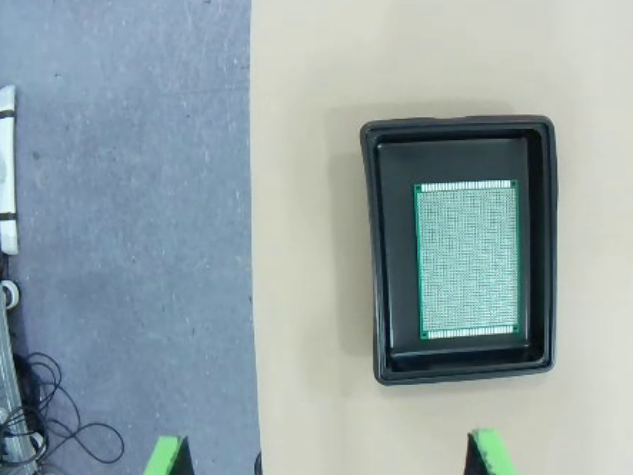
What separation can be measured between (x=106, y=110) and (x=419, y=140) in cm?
115.0

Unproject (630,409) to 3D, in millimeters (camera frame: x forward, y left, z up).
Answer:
(383, -283, -149)

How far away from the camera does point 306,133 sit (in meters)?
0.381

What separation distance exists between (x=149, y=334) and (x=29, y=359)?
45.7 cm

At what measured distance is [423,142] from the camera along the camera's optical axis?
37.0 cm

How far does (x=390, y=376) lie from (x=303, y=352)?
7.5 cm

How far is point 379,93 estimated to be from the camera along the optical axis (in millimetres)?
373

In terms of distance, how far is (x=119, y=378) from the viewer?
138.6 cm

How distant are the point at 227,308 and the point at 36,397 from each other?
0.744 m

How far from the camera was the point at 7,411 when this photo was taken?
125.2cm

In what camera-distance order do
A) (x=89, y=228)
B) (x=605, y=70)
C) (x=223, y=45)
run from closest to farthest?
(x=605, y=70) < (x=223, y=45) < (x=89, y=228)

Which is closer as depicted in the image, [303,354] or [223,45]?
[303,354]

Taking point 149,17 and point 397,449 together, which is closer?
point 397,449

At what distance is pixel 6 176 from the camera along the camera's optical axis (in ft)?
4.290

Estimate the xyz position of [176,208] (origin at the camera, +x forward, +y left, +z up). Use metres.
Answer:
(1.299, 0.361, 0.079)

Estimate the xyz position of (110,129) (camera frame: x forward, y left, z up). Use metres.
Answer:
(1.286, 0.548, 0.296)

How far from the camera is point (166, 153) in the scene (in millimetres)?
1282

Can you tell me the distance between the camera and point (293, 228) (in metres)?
0.390

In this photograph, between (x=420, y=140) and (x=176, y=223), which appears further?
(x=176, y=223)

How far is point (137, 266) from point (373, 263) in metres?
1.110

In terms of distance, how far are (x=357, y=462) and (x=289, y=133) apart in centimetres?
27.6

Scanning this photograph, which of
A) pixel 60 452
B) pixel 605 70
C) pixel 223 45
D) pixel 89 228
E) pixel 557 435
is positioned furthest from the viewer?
pixel 60 452

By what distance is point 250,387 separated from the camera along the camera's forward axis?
1.347m
